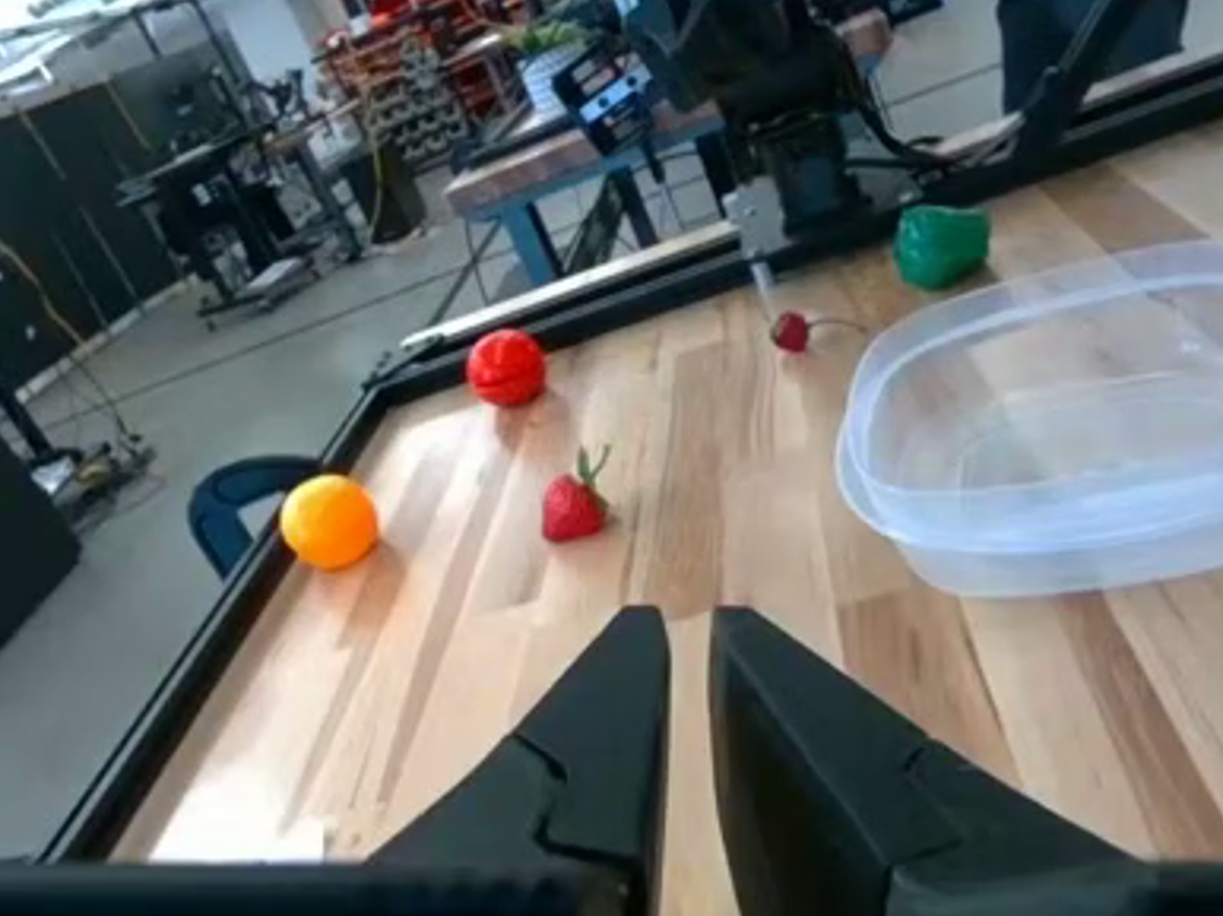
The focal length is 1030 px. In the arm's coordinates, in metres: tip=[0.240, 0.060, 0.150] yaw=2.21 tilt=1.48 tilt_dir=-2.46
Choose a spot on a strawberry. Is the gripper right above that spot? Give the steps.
Strawberry: at (578, 508)
Where the gripper would land: below the picture
Offset right in the picture ≈ -0.088 m
Offset up in the picture ≈ 0.352 m
Picture right, in the arm's axes = (cos(yaw), sin(yaw)) = (cos(2.21), sin(2.21)) = (-0.597, 0.803)
Picture up, in the arm's axes = (-sin(yaw), cos(yaw)) = (-0.803, -0.597)
Move = offset right × picture right + offset up × picture up = -0.088 × (-0.597, 0.803) + 0.352 × (-0.803, -0.597) = (-0.230, -0.281) m
New position = tip + move = (0.240, 0.060) + (-0.230, -0.281) = (0.010, -0.221) m
Length of the move = √((-0.230)² + (-0.281)²) = 0.363 m
Lined up (within 0.02 m)? 0.363 ≥ 0.02, so no
